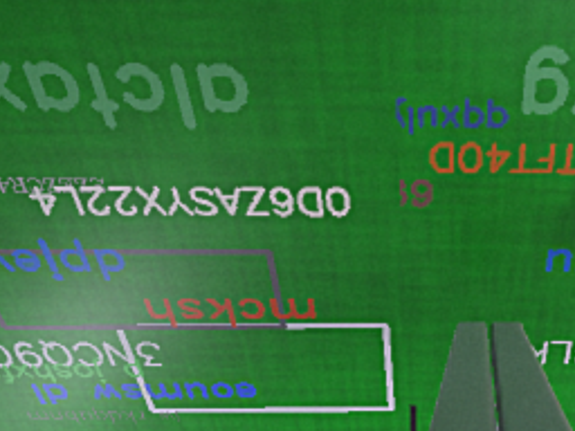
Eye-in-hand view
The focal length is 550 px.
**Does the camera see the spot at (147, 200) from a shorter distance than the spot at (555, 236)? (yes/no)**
no

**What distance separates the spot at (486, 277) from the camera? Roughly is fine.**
roughly 0.13 m

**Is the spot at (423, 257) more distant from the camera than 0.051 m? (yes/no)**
yes

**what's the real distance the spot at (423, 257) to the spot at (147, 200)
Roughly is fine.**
roughly 0.06 m

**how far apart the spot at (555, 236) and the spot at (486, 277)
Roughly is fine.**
roughly 0.02 m

